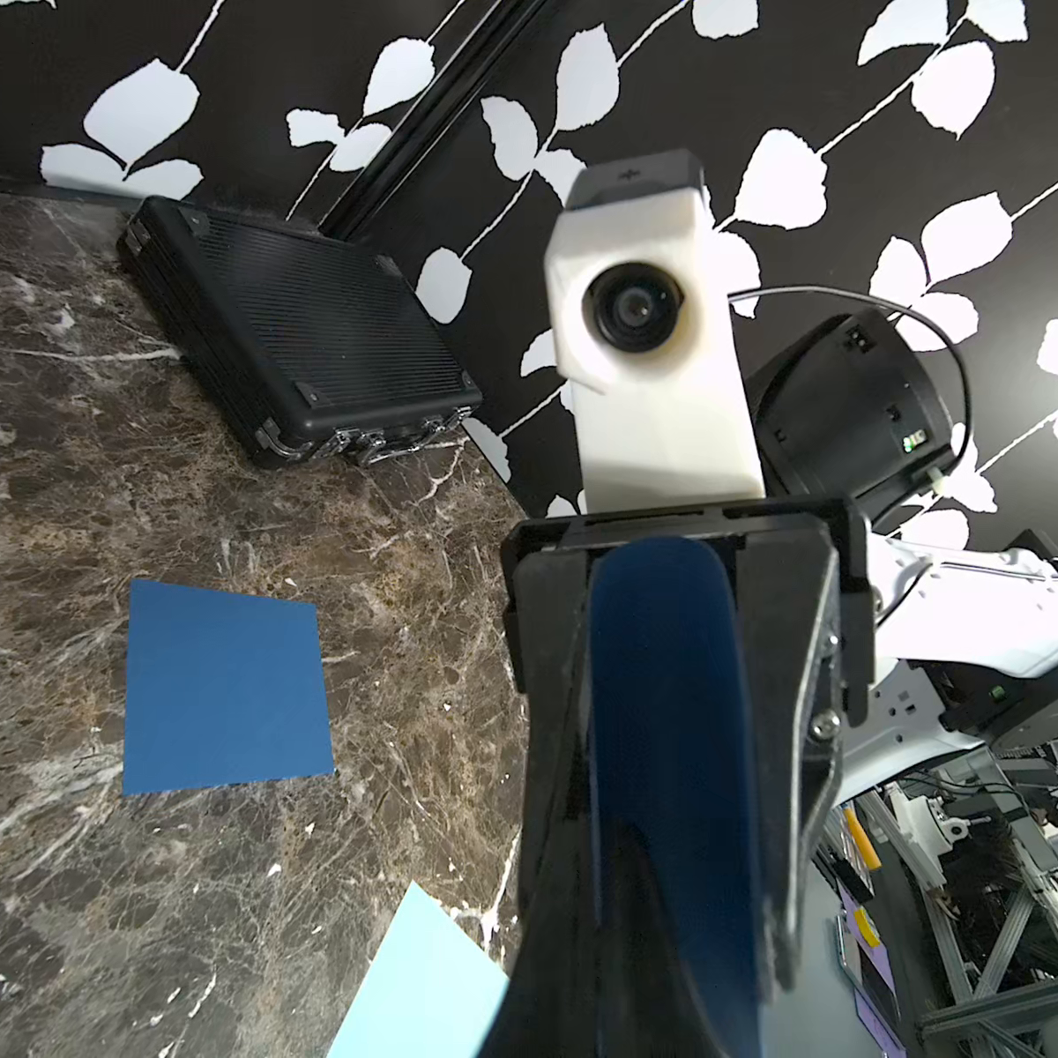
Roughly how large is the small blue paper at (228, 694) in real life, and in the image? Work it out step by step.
Actual span ≈ 11.5 cm
Endpoints: (228, 592), (228, 783)
Span in the image = 783 - 592 = 191 px
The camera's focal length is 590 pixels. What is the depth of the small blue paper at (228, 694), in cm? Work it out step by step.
Distance from the camera = focal length · actual span / span in the image = 590 · 11.5 / 191 = 35.5 cm
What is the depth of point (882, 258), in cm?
68.3
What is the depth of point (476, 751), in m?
0.50
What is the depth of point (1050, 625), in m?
0.32
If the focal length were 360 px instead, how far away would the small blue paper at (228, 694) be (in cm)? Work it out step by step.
Distance from the camera = focal length · actual span / span in the image = 360 · 11.5 / 191 = 21.7 cm
